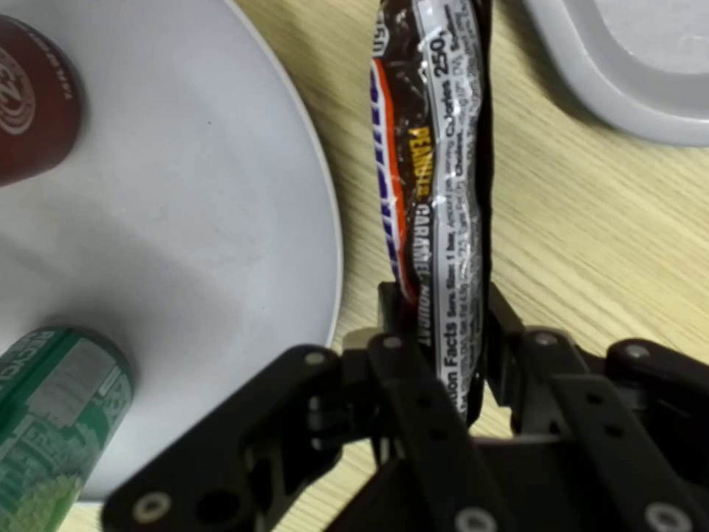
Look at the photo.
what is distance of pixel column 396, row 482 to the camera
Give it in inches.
The camera is 3.4 inches from pixel column 396, row 482.

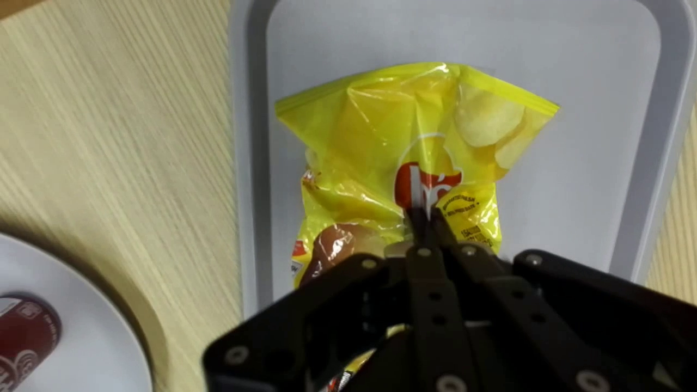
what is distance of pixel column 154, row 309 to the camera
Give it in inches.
The camera is 12.1 inches from pixel column 154, row 309.

